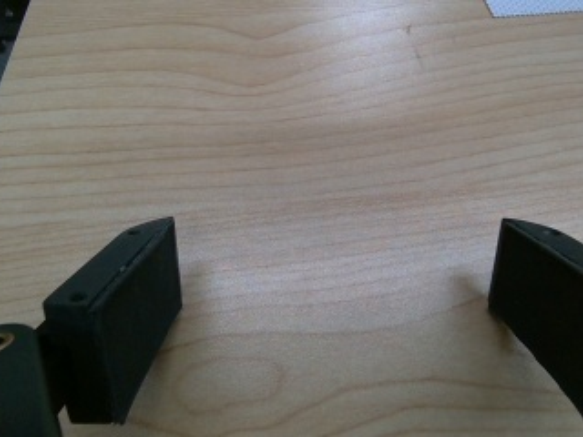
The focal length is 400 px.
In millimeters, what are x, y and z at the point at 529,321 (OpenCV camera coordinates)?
(47, 20, 77)

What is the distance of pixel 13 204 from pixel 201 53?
0.080 m

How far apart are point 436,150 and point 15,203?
0.128m

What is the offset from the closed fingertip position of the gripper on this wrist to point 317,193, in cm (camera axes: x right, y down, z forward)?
(-0.5, -1.4, 0.5)

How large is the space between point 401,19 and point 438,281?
4.19 inches

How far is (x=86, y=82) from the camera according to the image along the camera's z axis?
0.140 meters

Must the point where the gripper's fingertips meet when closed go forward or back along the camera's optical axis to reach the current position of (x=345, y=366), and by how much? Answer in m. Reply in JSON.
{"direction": "back", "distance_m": 0.018}

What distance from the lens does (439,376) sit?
9.3 cm

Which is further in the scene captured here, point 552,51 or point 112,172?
point 552,51

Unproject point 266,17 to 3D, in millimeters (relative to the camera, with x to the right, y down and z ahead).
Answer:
(-10, -79, 154)

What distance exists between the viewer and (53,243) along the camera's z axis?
11.1 cm

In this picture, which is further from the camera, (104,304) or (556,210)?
(556,210)

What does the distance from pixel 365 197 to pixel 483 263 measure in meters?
0.037

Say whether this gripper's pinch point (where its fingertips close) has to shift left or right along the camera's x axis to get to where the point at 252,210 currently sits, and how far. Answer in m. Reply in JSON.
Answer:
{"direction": "left", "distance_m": 0.024}

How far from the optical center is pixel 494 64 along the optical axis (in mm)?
140

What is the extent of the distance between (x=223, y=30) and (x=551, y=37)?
0.124m

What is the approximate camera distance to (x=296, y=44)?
146mm

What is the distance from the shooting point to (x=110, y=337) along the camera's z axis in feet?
0.207

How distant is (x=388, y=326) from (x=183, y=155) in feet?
0.260

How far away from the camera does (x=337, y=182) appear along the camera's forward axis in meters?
0.118

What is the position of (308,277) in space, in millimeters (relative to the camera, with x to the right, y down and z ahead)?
(5, 16, 105)

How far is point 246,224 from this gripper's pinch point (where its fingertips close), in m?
0.026

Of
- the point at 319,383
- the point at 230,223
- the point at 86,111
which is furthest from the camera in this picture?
the point at 86,111

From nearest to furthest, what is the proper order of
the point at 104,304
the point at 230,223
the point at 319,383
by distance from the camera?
the point at 104,304
the point at 319,383
the point at 230,223

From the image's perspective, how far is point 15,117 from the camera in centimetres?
13.2

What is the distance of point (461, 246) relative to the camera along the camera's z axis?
4.25 inches
